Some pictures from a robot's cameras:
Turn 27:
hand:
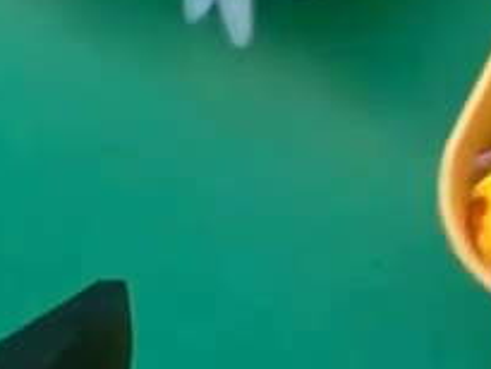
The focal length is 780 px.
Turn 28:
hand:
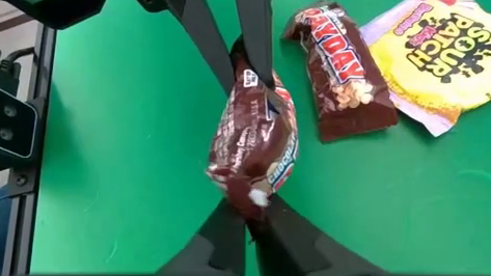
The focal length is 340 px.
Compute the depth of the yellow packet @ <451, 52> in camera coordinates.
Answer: 194 mm
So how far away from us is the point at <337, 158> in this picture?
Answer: 190 mm
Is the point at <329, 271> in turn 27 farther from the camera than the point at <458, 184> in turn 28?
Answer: Yep
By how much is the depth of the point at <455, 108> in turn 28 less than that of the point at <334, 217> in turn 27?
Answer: 83 mm
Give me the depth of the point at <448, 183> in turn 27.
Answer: 189 mm
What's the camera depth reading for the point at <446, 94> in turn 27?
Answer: 254 mm
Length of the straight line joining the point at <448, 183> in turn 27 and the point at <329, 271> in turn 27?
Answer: 83 mm
